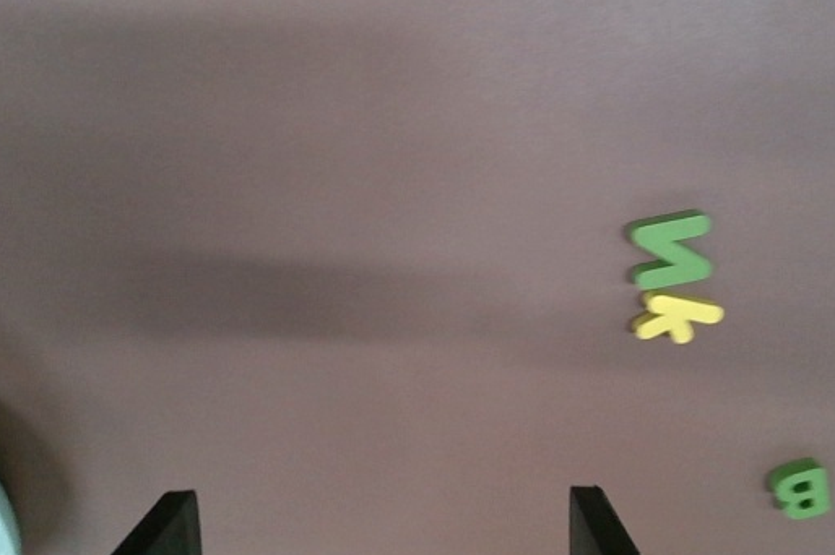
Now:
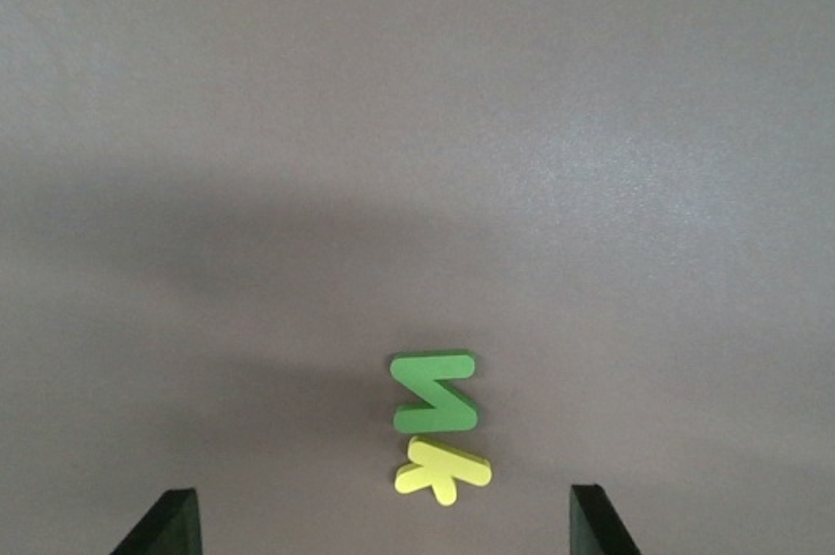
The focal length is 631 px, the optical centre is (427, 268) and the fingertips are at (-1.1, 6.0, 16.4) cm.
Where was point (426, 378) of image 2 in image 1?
[665, 241]
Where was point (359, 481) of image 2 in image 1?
[602, 334]
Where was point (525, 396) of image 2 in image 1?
[753, 244]
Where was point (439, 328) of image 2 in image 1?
[672, 192]
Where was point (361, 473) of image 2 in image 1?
[603, 328]
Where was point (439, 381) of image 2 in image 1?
[677, 241]
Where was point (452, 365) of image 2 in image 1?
[689, 226]
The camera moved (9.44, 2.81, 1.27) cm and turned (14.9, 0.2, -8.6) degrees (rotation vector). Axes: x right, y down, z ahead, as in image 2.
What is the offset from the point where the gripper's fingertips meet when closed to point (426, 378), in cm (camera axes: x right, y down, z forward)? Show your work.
Same point in image 1: (665, 241)
Lens distortion: small
With the camera's turn undone = (665, 241) rotated by (-14.9, -0.2, 8.6) degrees = (659, 444)
Parallax in x = 659 - 426 = 233 px
Pixels from centre = 659 - 427 = 232 px
Depth = (focal length × move right - pixels from centre × move ahead) / parallax = (631 × 9.44 - 232 × 1.27) / 233 = (5956.64 - 294.64) / 233 = 5662 / 233 = 24.3 cm
Right of the camera = (x - centre x) × depth / focal length = (426 - 427) × 24.3 / 631 = 0.0 cm
Down from the camera = (y - centre y) × depth / focal length = (378 - 268) × 24.3 / 631 = 4.2 cm
Offset = (right, down, depth) - fingertips = (0.0, 4.2, 24.3) - (-1.1, 6.0, 16.4) = (1.1, -1.8, 7.9) cm
If I closed now, would that point be between the fingertips? no
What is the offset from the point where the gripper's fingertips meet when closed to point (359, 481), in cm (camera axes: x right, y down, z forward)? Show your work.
Same point in image 1: (602, 334)
Lens distortion: small
With the camera's turn undone = (602, 334) rotated by (-14.9, -0.2, 8.6) degrees = (586, 536)
Parallax in x = 586 - 359 = 227 px
Pixels from centre = 586 - 427 = 159 px
Depth = (focal length × move right - pixels from centre × move ahead) / parallax = (631 × 9.44 - 159 × 1.27) / 227 = (5956.64 - 201.93) / 227 = 5754.71 / 227 = 25.4 cm
Right of the camera = (x - centre x) × depth / focal length = (359 - 427) × 25.4 / 631 = -2.7 cm
Down from the camera = (y - centre y) × depth / focal length = (481 - 268) × 25.4 / 631 = 8.6 cm
Offset = (right, down, depth) - fingertips = (-2.7, 8.6, 25.4) - (-1.1, 6.0, 16.4) = (-1.6, 2.6, 9.0) cm
If I closed now, would that point be between the fingertips? no
